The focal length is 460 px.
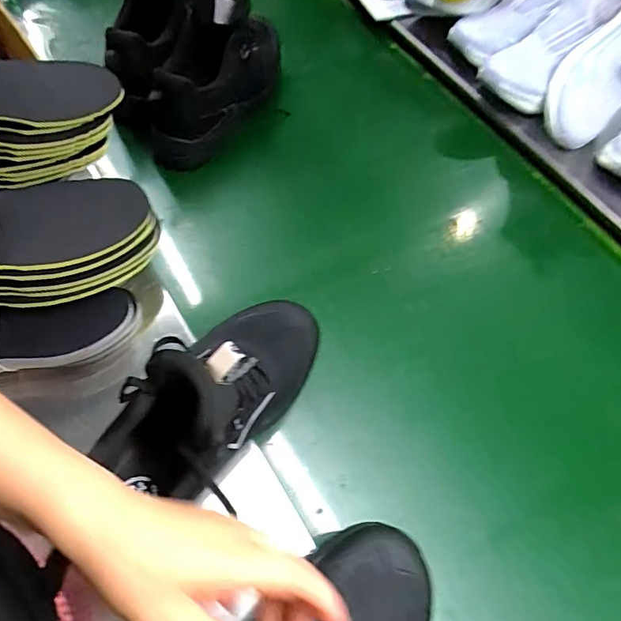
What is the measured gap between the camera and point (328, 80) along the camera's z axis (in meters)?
0.738

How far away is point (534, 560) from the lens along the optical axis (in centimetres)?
47.4

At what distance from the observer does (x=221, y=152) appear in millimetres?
626

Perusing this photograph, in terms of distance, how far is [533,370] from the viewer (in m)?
0.590

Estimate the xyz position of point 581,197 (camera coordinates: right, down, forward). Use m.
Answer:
(0.378, -0.161, 0.742)

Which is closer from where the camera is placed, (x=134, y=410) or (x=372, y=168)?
(x=134, y=410)

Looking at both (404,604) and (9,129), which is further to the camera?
(9,129)

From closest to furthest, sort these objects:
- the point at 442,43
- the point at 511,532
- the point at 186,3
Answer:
the point at 511,532 → the point at 186,3 → the point at 442,43

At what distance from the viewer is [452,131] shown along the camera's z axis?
72.2 centimetres

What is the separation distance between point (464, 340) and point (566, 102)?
38.2cm

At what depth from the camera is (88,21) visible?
0.733 metres

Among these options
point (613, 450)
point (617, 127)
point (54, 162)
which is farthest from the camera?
point (617, 127)

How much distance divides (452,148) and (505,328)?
11.00 inches

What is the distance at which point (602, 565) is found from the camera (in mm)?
490

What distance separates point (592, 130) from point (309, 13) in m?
0.614

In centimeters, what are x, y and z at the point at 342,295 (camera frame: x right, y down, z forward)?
(3.3, -1.7, 59.0)

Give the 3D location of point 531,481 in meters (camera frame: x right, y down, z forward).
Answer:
(0.225, 0.181, 0.525)

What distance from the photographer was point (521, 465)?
53.3 cm

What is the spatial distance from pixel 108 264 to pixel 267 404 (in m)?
0.201

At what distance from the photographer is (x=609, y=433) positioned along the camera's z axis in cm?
58.1

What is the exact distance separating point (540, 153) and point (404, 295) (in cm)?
33.4

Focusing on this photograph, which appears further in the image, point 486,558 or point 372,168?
point 372,168

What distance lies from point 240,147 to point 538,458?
52.0 centimetres
